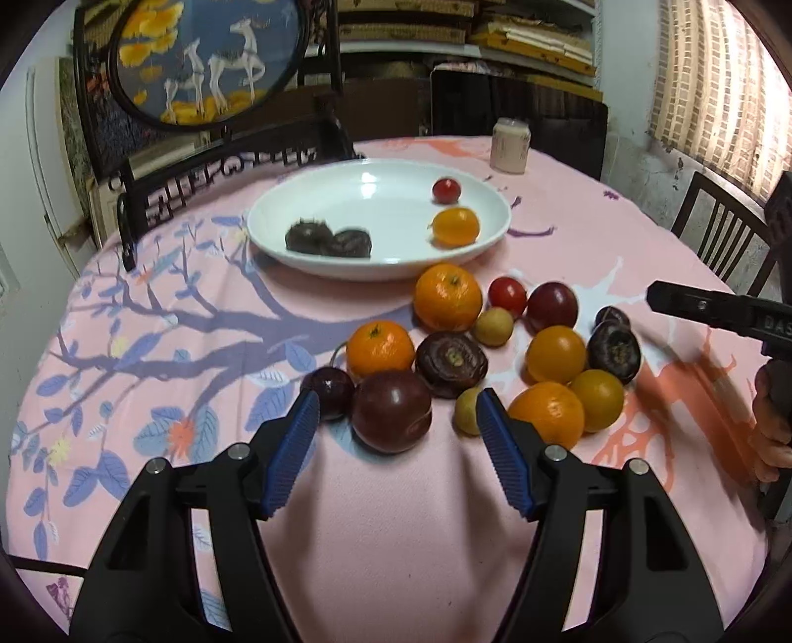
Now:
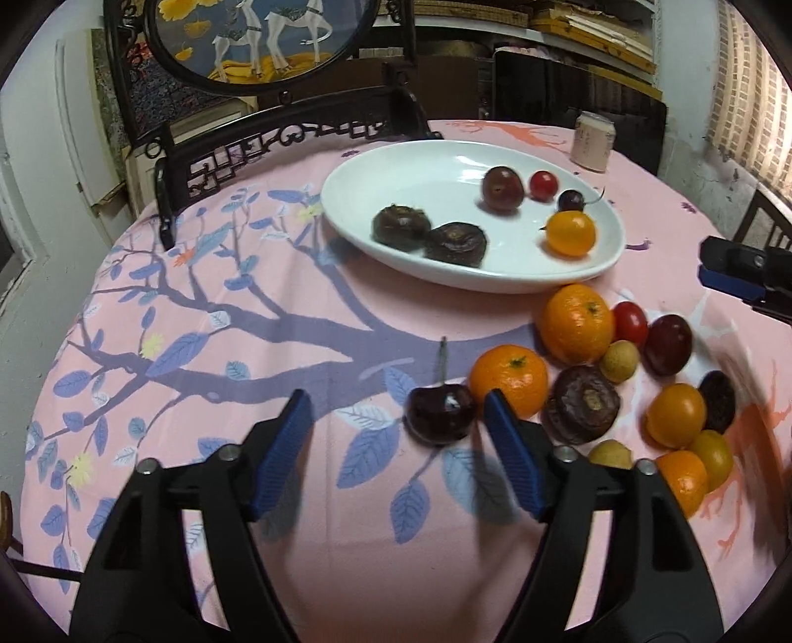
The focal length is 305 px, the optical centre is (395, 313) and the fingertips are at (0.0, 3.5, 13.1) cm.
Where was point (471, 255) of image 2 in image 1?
[353, 253]
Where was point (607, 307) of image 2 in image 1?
[475, 280]
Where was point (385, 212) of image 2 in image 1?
[295, 227]
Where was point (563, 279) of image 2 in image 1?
[434, 261]
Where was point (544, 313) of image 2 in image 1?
[415, 291]
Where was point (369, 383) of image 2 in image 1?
[274, 355]
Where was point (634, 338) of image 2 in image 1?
[509, 306]
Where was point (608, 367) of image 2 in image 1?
[479, 331]
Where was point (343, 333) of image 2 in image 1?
[258, 321]
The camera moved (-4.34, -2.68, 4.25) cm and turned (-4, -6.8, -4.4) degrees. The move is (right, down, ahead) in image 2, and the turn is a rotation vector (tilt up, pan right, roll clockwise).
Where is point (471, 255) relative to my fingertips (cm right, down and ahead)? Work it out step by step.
In image 1: (353, 253)
Lens distortion: small
With the camera's turn undone = (353, 253) rotated by (4, 6.8, 4.4) degrees = (395, 229)
Shift in x = 395 - 471 = -76 px
Pixels from centre = 395 - 395 = 0 px
Depth = (focal length * move right - pixels from centre * move ahead) / shift = (305 * (-4.34) - 0 * 4.25) / (-76) = (-1323.7 - 0) / (-76) = -1323.7 / (-76) = 17.4 cm
Right of the camera ≈ 4.5 cm
Down from the camera ≈ -3.4 cm
From the fingertips = (right, down, depth) - fingertips = (4.5, -3.4, 17.4) - (0.0, 3.5, 13.1) = (4.5, -6.9, 4.3) cm
Would closing now pinch that exact spot? no
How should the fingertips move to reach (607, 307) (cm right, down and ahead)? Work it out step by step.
In image 1: (475, 280)
Lens distortion: too large to triangulate
Depth by eye ≈ 13.8 cm
Right of the camera ≈ 11.6 cm
Down from the camera ≈ -0.3 cm
From the fingertips = (right, down, depth) - fingertips = (11.6, -0.3, 13.8) - (0.0, 3.5, 13.1) = (11.6, -3.8, 0.7) cm
Would closing now pinch that exact spot? no
